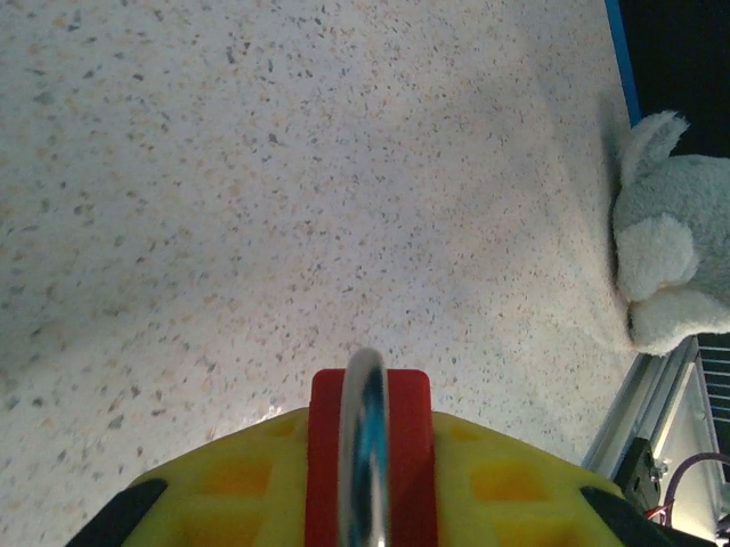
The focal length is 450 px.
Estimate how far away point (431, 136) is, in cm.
23.1
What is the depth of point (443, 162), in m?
0.237
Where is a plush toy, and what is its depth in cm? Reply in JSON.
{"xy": [673, 204], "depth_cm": 33.9}
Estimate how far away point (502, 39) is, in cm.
28.1
